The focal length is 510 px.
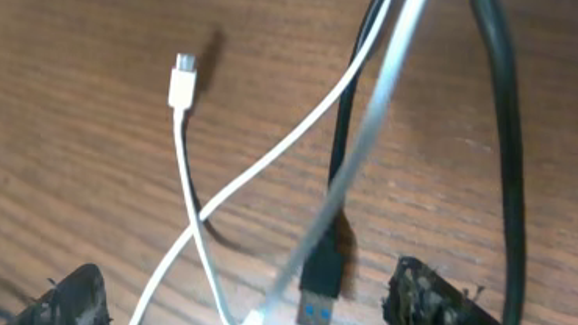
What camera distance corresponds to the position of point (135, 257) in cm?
23.3

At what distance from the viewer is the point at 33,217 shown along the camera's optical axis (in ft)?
0.819

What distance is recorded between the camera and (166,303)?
0.227m

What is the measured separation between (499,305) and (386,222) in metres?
0.048

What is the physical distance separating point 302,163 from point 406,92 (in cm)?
5.1

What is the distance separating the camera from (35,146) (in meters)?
0.253

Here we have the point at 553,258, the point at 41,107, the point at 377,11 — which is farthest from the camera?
the point at 41,107

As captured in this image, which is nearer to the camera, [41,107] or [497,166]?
[497,166]

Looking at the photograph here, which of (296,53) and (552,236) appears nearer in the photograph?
(552,236)

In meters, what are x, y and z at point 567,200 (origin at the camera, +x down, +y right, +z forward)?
(0.013, 0.097, 0.190)

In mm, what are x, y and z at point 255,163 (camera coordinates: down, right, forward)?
(0, -15, 221)

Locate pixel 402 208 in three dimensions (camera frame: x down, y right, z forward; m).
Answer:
(0.018, 0.043, 0.204)

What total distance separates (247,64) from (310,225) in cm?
7.6

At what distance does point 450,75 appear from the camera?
20.3cm

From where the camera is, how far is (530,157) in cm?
19.4

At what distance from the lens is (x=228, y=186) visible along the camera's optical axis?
0.223m

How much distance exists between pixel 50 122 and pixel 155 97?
0.063 metres

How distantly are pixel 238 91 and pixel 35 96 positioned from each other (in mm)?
116

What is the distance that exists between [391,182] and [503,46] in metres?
0.067

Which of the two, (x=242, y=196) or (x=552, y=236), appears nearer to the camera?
(x=552, y=236)

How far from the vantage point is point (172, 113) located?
0.233 m

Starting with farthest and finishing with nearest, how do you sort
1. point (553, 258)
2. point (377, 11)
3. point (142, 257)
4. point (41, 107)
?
point (41, 107) → point (142, 257) → point (377, 11) → point (553, 258)

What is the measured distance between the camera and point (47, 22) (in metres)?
0.257
